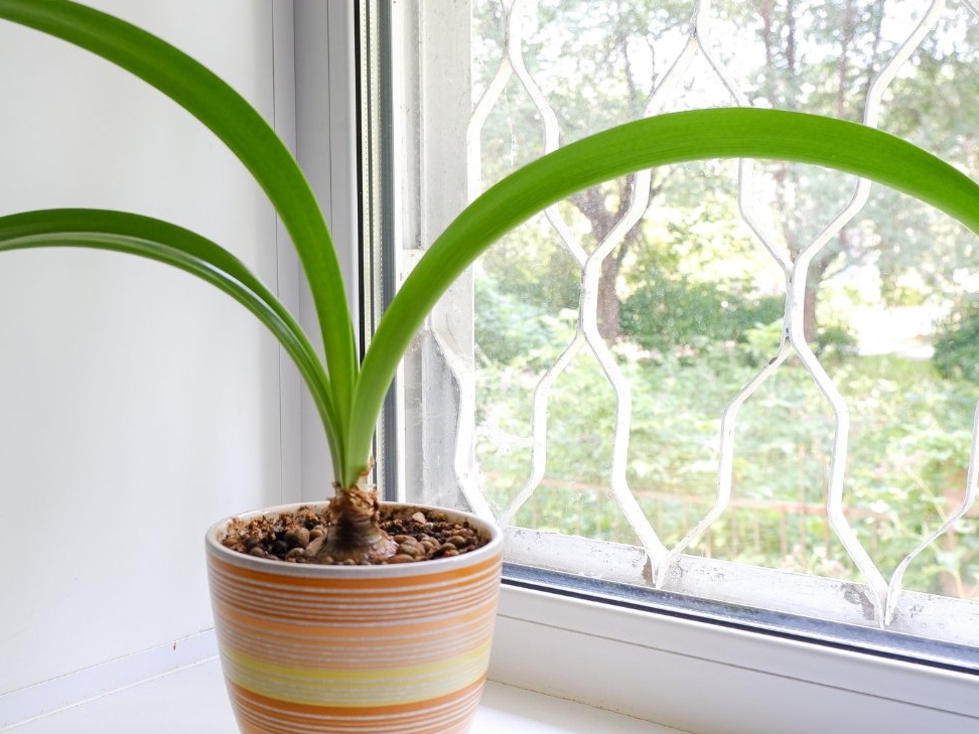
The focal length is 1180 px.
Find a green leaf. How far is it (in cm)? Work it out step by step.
Position in the image: (646, 155)
Edges: (380, 319), (941, 160)
Apparent size = √((941 − 380)² + (319 − 160)²) = 583 px
Physical size ≈ 24.5 cm
Distance = focal length × physical size / apparent size = 1180 × 24.5 / 583 = 49.6 cm
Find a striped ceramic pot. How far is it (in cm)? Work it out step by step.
Position in the image: (356, 670)
Edges: (224, 676), (487, 656)
Apparent size = √((487 − 224)² + (676 − 656)²) = 264 px
Physical size ≈ 11.9 cm
Distance = focal length × physical size / apparent size = 1180 × 11.9 / 264 = 53.2 cm
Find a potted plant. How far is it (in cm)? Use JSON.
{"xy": [355, 566], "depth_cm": 52.6}
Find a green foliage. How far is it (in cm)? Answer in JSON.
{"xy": [306, 217], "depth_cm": 55.3}
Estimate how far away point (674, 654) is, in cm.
68.2
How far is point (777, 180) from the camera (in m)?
0.69
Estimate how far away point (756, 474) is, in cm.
72.6
